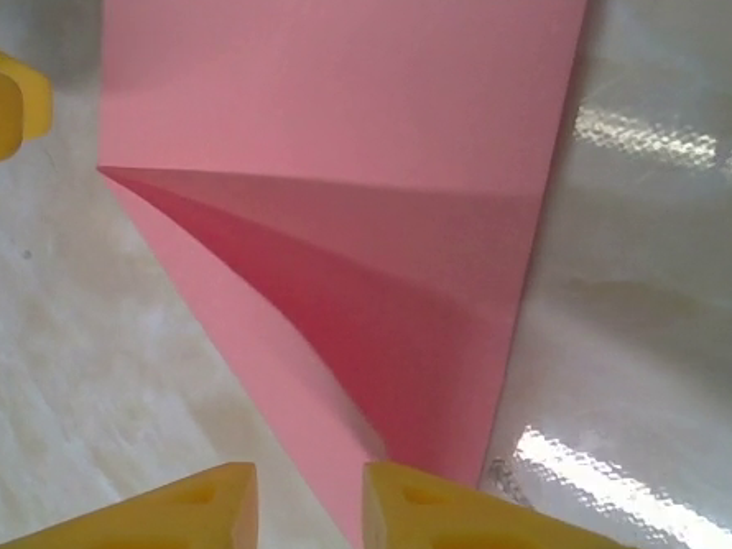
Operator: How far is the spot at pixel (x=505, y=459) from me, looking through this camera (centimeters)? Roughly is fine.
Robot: 14
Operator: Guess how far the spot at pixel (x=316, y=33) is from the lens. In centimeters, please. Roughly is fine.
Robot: 14
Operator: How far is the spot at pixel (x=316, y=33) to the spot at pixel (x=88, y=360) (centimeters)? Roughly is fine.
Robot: 13
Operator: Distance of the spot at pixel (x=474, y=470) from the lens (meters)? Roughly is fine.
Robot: 0.14
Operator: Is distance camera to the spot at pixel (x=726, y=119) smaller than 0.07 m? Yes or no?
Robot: no
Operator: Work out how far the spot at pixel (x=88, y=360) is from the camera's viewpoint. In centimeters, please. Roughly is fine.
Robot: 21
